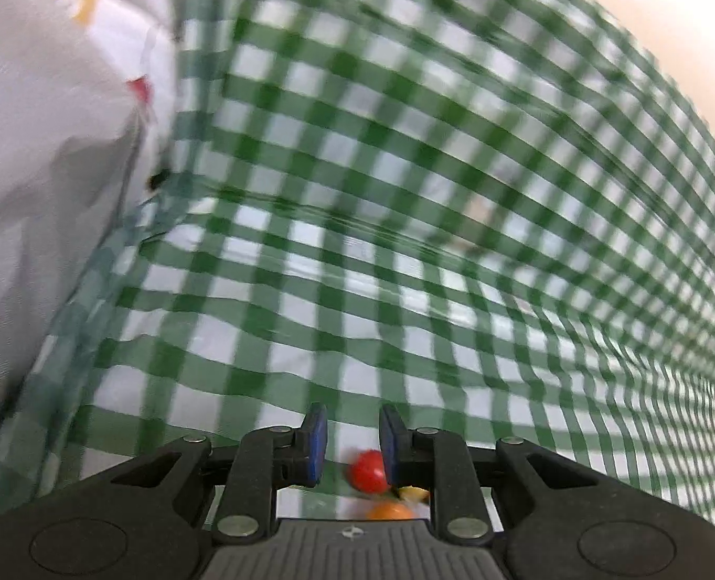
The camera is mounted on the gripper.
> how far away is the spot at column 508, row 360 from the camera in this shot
42 cm
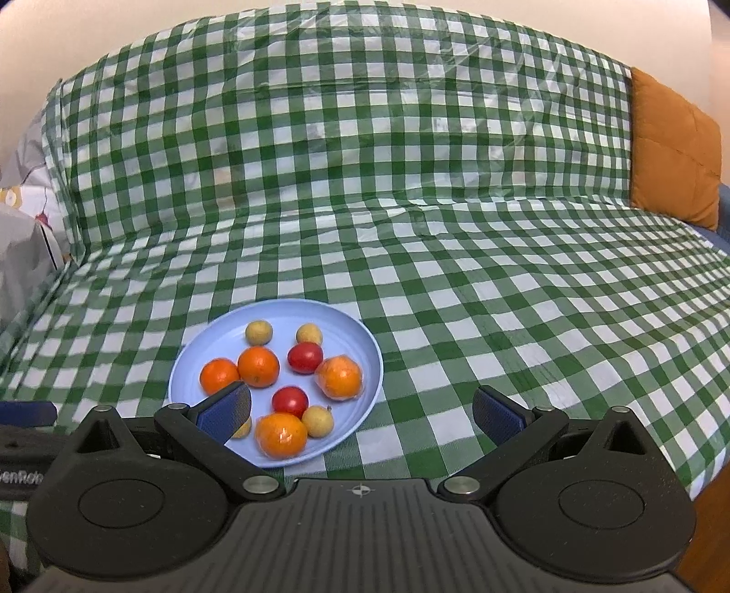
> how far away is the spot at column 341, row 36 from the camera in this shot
50 cm
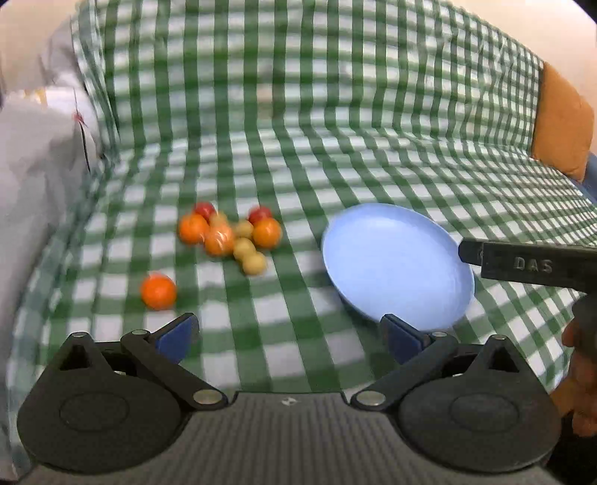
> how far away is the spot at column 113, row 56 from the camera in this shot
38 cm
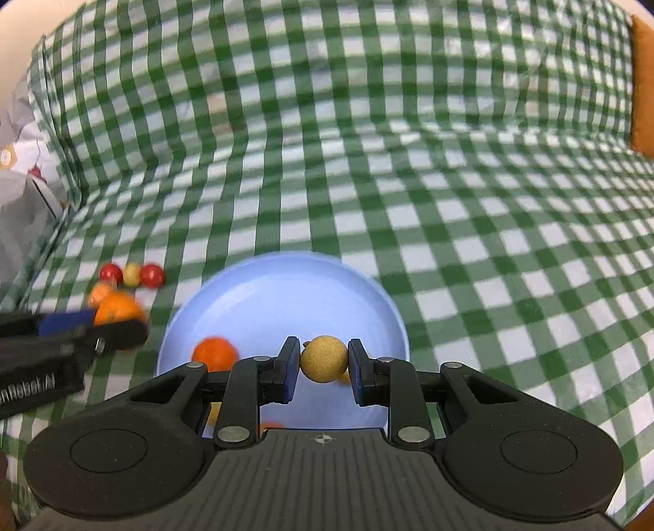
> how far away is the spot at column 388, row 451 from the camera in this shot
5 cm
